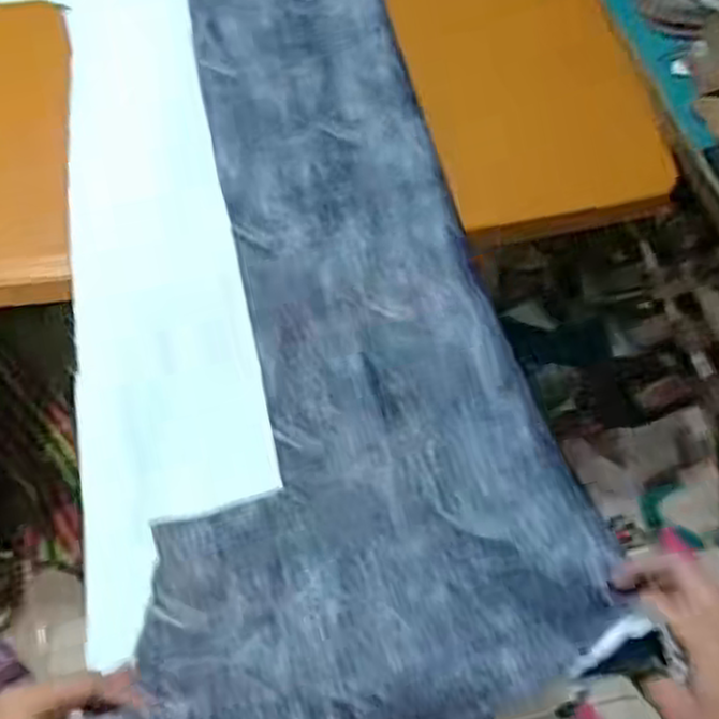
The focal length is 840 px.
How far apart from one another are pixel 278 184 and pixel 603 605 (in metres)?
0.43

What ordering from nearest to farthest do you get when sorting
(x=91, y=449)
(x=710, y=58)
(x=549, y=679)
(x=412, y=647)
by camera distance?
(x=549, y=679) < (x=412, y=647) < (x=91, y=449) < (x=710, y=58)

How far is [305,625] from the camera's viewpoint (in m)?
0.52

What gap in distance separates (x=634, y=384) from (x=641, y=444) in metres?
0.10

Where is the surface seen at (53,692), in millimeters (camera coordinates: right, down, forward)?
(-157, 169, 444)

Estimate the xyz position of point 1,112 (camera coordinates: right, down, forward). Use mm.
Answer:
(-334, -231, 751)

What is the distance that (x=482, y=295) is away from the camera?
0.68 metres

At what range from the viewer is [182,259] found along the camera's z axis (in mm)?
694

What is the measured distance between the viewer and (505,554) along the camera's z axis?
545 millimetres

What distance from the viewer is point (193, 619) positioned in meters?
0.53

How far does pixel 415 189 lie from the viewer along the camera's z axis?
738 mm

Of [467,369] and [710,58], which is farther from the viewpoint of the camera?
[710,58]

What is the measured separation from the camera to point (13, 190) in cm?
76.3

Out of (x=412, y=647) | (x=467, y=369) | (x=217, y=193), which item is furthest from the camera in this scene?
(x=217, y=193)

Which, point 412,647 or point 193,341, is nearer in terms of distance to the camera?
point 412,647

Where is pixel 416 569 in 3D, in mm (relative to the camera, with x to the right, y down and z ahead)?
(34, 128, 541)

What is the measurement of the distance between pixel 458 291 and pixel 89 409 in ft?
0.99

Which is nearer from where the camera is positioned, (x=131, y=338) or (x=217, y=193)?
(x=131, y=338)

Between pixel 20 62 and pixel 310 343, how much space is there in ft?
1.31

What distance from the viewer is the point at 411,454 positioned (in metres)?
0.61

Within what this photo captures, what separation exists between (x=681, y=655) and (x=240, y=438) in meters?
0.31

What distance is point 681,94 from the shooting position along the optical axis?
3.225 ft

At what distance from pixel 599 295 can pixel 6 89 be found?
1.08m
